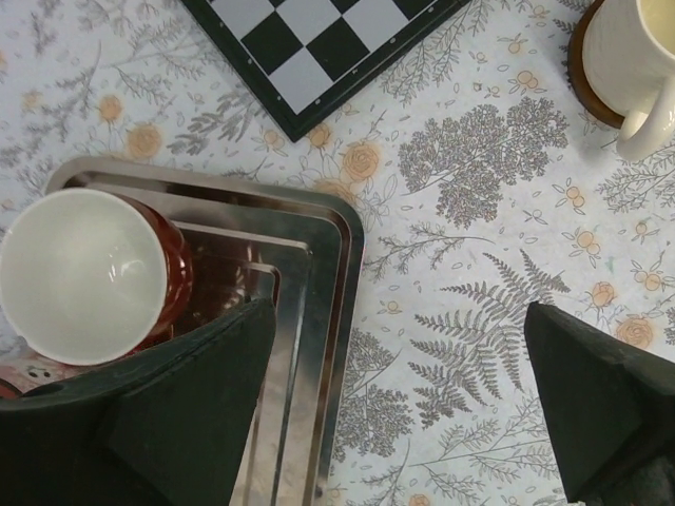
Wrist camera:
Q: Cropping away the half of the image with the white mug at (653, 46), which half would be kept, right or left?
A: left
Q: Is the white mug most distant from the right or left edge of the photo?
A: left
